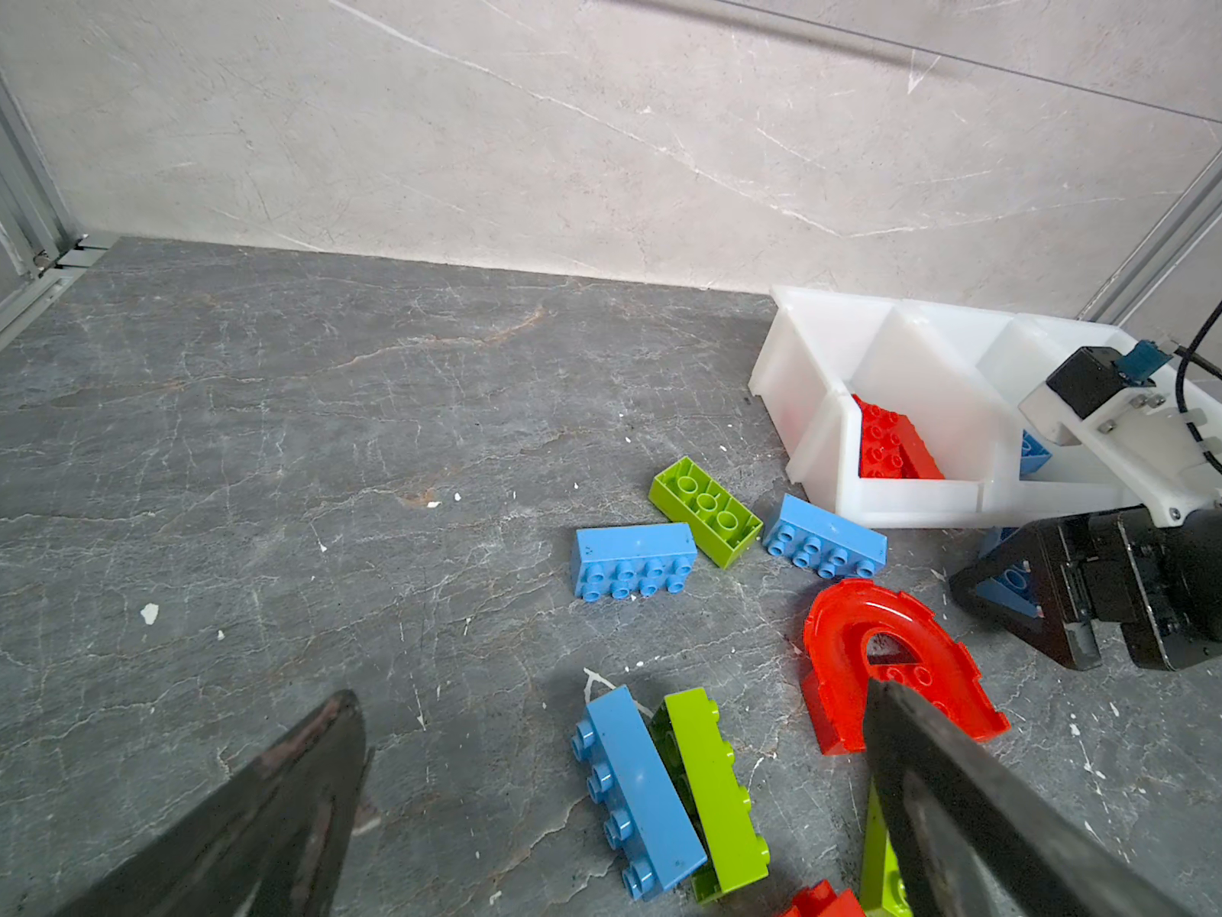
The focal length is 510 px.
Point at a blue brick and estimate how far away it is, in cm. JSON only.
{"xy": [625, 558], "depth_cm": 26.4}
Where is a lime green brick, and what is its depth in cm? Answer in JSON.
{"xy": [879, 876], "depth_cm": 20.3}
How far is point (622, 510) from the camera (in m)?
0.326
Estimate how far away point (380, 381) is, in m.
0.364
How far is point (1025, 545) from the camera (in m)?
0.269
